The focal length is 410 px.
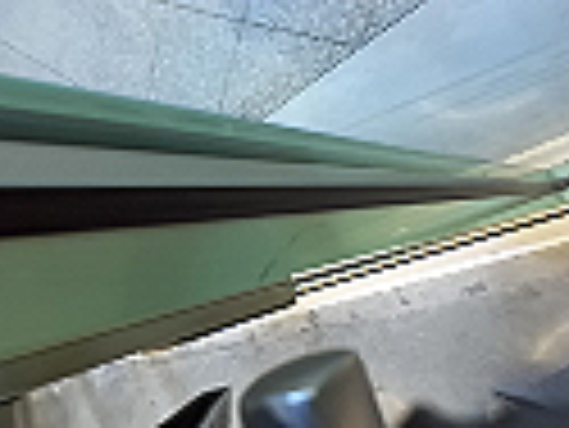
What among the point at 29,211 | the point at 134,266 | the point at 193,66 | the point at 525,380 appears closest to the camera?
the point at 29,211

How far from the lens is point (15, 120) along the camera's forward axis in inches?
5.06

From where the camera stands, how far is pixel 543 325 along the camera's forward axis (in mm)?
837

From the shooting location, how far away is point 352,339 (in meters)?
1.150

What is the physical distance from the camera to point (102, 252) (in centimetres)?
14.8

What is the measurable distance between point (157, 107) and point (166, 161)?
1.04 inches

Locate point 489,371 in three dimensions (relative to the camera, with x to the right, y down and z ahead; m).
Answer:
(0.470, 0.361, 0.921)

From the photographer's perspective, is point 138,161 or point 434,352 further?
point 434,352

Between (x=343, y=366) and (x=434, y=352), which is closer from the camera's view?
(x=343, y=366)

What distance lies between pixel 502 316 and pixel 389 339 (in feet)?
0.969

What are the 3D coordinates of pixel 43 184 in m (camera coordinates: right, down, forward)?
(-0.070, -0.009, 0.123)

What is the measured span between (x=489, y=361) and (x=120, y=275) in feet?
3.212

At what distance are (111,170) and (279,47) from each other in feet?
3.492

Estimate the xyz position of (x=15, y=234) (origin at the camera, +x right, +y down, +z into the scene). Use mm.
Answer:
(-76, 6, 120)

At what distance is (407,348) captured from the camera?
104.2 centimetres

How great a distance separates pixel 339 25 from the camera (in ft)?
3.323

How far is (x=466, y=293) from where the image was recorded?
0.944m

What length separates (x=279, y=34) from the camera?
1099mm

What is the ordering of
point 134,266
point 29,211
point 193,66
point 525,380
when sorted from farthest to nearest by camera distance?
1. point 193,66
2. point 525,380
3. point 134,266
4. point 29,211

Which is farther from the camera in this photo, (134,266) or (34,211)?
(134,266)

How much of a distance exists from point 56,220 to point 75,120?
0.116ft

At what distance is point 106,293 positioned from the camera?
0.535ft

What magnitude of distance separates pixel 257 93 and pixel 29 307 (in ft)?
3.651
